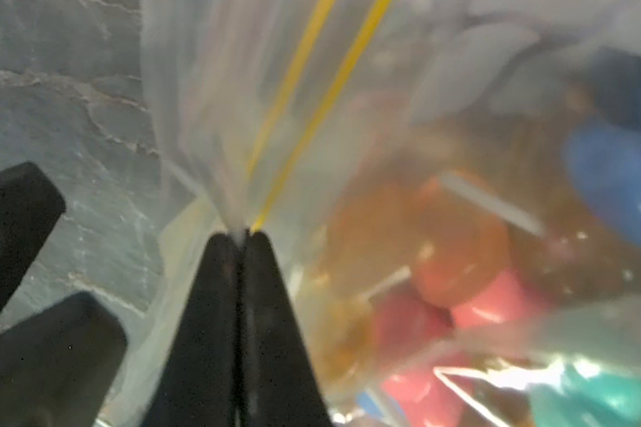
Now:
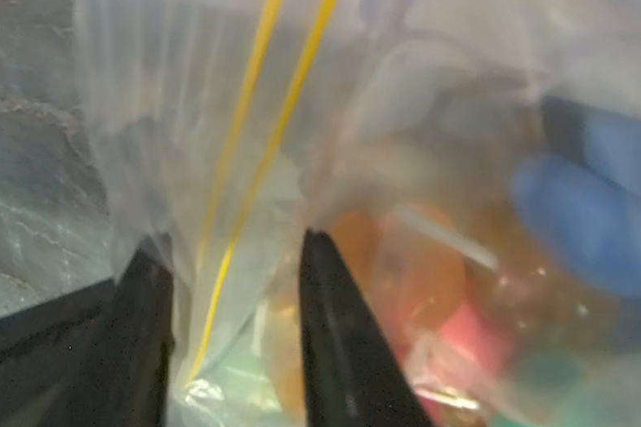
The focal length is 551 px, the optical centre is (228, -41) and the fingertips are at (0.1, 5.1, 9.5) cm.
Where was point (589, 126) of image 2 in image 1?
out of view
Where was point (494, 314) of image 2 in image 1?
[536, 280]
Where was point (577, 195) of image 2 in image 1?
[635, 159]
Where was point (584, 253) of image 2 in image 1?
[636, 217]
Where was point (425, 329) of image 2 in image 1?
[459, 297]
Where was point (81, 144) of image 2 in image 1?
[103, 117]
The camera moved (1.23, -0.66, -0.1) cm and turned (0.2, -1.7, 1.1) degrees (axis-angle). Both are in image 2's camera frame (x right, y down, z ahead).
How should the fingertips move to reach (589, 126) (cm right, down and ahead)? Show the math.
Same point in image 1: out of view, so can't triangulate
Depth by eye ≈ 8.7 cm
Right of the camera = (x − centre x) × depth ÷ focal length = (589 − 228) × 8.7 ÷ 551 = 5.7 cm
Down from the camera = (y − centre y) × depth ÷ focal length = (126 − (-41)) × 8.7 ÷ 551 = 2.6 cm
From the fingertips = (right, down, depth) − fingertips = (5.7, 2.6, 8.7) − (0.1, 5.1, 9.5) = (5.6, -2.5, -0.8) cm
Between the fingers? no
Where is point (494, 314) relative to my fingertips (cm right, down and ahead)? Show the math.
Same point in image 1: (536, 280)
Lens distortion: small
With the camera's turn undone = (536, 280) rotated by (-0.2, 1.7, -1.1) degrees = (565, 282)
Disparity in x = 565 − 494 = 71 px
Pixels from centre = 565 − 228 = 337 px
Depth = (focal length × move right − pixels from centre × move ahead) ÷ disparity = (551 × 1.23 − 337 × (-0.1)) ÷ 71 = (677.73 − (-33.7)) ÷ 71 = 711.43 ÷ 71 = 10.0 cm
Right of the camera ≈ 4.8 cm
Down from the camera ≈ 6.0 cm
From the fingertips = (right, down, depth) − fingertips = (4.8, 6.0, 10.0) − (0.1, 5.1, 9.5) = (4.7, 0.9, 0.5) cm
Between the fingers? maybe
